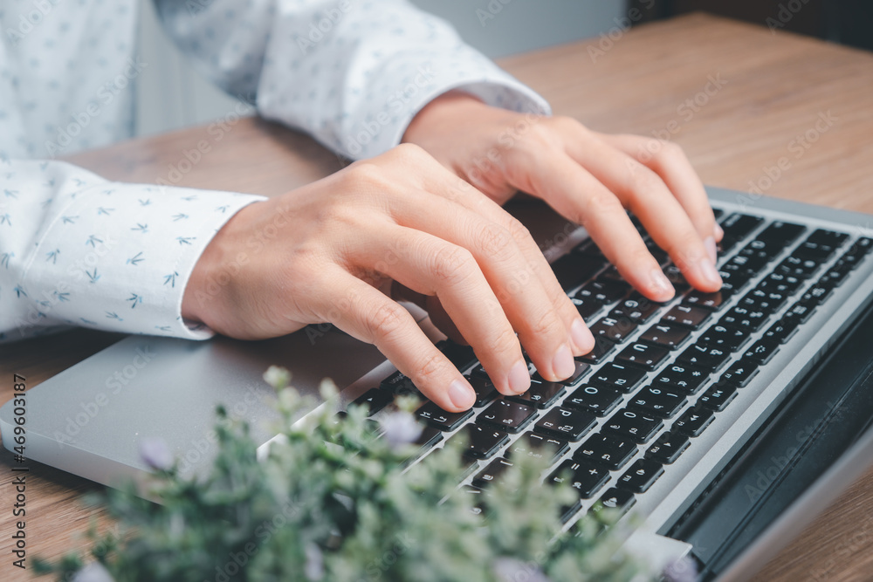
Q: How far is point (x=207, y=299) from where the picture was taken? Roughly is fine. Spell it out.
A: thirty-seven centimetres
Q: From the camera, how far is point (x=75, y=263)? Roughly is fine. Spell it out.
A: thirty-eight centimetres
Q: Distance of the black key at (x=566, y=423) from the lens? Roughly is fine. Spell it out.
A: thirty-two centimetres
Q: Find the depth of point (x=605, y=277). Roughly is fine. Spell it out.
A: forty centimetres
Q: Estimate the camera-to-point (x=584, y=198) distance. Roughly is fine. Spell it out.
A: forty-one centimetres
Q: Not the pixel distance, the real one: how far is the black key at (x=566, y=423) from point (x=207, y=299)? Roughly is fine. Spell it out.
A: twelve centimetres
